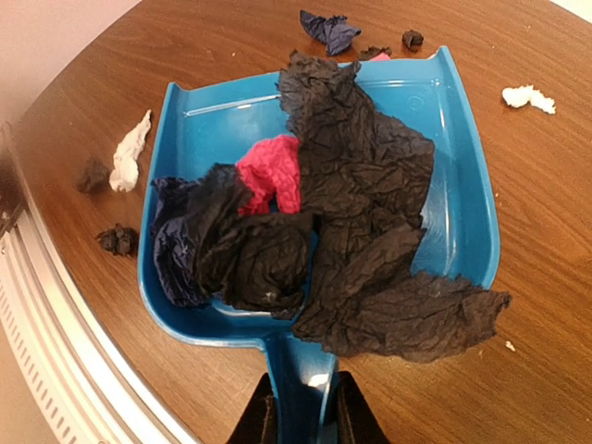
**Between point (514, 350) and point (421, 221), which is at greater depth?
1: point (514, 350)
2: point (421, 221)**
1: point (514, 350)

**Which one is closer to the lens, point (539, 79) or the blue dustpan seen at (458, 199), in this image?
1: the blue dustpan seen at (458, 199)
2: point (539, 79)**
1: the blue dustpan seen at (458, 199)

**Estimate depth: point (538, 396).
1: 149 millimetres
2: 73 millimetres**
1: 149 millimetres

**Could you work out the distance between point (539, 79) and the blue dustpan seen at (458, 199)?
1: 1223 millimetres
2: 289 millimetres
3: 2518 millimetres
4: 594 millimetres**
2: 289 millimetres

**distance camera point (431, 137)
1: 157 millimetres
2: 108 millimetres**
2: 108 millimetres

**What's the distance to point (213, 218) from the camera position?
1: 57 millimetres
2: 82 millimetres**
2: 82 millimetres

